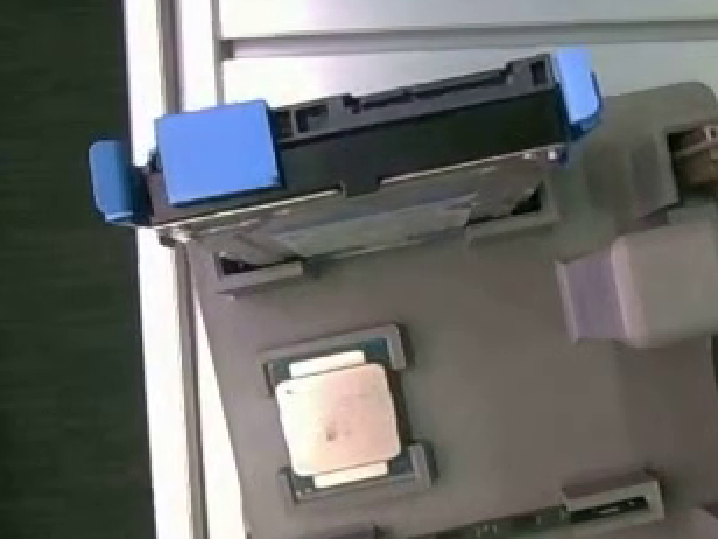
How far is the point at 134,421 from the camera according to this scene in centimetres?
123.8

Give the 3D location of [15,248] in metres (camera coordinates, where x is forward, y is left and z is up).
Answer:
(1.268, 0.449, 0.025)

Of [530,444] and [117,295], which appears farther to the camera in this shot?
[117,295]

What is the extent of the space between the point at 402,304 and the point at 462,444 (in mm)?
60

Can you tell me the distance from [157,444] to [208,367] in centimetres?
3.7

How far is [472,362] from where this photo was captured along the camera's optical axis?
359 millimetres

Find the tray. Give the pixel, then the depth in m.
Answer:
(486, 383), 0.358 m

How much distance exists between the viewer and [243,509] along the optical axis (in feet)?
1.21

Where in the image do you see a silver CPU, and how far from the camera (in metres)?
[341, 416], 0.349 metres

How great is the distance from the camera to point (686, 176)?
1.071ft

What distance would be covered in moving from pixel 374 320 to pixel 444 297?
29mm

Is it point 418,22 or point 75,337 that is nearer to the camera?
point 418,22

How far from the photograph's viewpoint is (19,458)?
125.0cm

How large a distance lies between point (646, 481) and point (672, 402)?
3.8cm

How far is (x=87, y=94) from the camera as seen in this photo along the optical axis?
4.168 feet

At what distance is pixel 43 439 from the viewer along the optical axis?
1.25 metres

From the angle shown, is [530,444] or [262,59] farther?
[262,59]

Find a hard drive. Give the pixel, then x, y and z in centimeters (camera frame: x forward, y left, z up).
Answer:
(371, 155), at (21.9, -0.3, 2.6)

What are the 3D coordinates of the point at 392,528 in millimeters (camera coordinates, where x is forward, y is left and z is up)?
(358, -13, -103)

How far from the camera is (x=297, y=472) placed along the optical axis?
35.0cm

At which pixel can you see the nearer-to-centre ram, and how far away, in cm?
(467, 533), 35.2 cm
